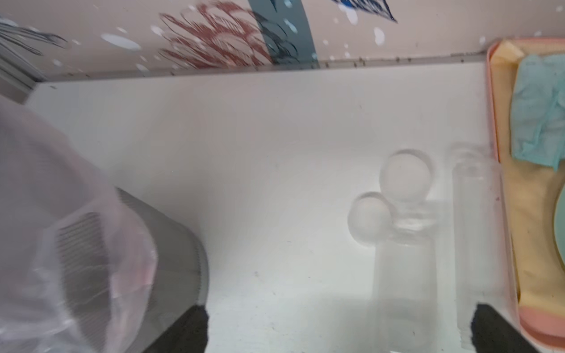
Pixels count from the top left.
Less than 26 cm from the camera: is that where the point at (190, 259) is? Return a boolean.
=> False
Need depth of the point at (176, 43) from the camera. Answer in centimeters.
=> 59 cm
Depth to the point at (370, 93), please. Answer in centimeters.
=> 45 cm
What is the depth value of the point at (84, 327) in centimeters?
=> 21 cm
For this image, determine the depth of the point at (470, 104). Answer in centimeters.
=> 39 cm
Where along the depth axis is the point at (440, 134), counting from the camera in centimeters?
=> 39 cm
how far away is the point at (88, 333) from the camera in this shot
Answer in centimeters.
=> 21 cm
